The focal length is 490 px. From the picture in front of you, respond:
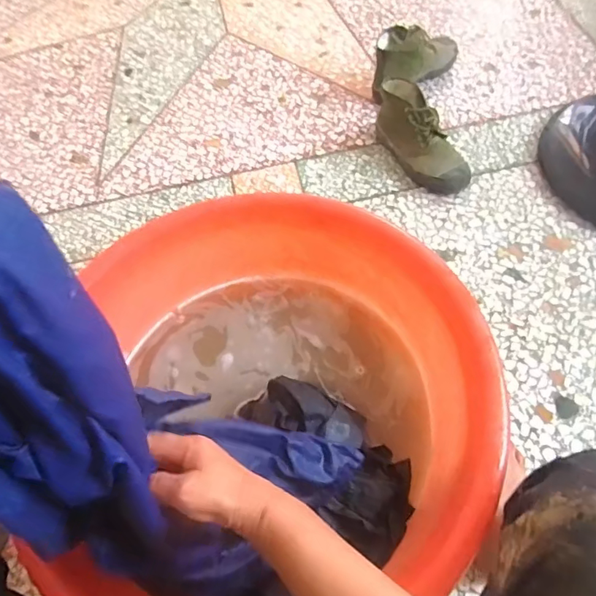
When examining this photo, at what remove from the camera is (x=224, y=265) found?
89.8 cm

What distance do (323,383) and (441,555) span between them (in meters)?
0.320

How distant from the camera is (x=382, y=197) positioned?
1065 mm

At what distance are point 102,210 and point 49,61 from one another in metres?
0.664

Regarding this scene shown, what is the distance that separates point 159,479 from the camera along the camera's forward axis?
1.246 feet

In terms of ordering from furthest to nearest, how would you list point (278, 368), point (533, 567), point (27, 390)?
point (278, 368) → point (533, 567) → point (27, 390)

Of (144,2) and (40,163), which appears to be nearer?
(40,163)

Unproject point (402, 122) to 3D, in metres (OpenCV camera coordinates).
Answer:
(0.220, -0.370, 1.032)

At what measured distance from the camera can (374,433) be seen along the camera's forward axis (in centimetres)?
75.7

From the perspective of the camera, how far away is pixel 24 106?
1338 millimetres

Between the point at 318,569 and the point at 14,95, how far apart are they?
1.516 meters

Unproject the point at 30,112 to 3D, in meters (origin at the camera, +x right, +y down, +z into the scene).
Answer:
(-0.724, -0.502, 1.326)

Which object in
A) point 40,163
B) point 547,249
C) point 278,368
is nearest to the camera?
point 278,368

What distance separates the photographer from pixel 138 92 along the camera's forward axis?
131.9 centimetres

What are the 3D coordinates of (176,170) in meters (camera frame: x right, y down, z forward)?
(-0.286, -0.299, 1.152)

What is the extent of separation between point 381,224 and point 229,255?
0.286m

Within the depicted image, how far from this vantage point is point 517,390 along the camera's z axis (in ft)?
2.728

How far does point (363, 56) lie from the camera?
52.19 inches

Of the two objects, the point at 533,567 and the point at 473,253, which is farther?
the point at 473,253

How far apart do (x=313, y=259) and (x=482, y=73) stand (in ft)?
2.501

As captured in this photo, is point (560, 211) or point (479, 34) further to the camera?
point (479, 34)

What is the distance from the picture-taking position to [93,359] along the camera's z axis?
279 mm

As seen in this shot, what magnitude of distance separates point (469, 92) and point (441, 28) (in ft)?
0.902
